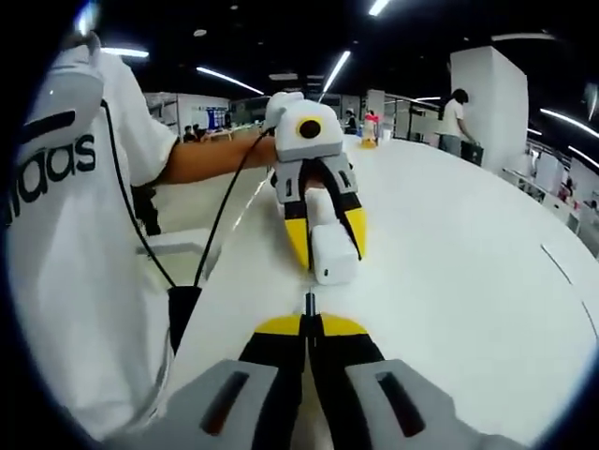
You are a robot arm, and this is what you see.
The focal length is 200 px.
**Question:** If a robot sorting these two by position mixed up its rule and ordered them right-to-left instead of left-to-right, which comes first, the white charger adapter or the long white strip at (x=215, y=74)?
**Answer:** the white charger adapter

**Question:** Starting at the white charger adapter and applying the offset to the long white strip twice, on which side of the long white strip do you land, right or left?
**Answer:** left

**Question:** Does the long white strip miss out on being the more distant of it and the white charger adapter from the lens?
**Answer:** no

